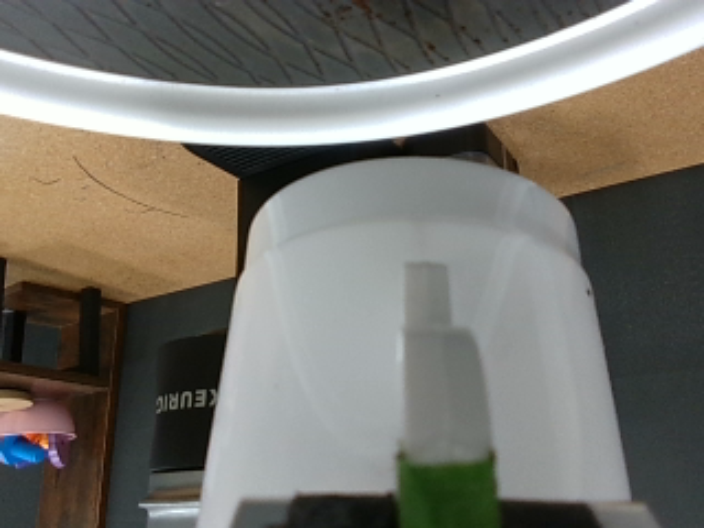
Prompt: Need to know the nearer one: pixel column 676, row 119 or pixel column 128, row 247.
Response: pixel column 676, row 119

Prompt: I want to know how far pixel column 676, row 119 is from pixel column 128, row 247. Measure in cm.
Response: 61.7

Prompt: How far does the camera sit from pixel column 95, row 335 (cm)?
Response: 95.7

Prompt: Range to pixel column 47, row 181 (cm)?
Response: 64.9

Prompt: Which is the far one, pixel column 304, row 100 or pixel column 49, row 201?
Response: pixel column 49, row 201

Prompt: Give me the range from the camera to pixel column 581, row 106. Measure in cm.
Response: 54.9

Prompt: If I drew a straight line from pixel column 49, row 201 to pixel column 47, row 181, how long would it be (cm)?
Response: 4.9

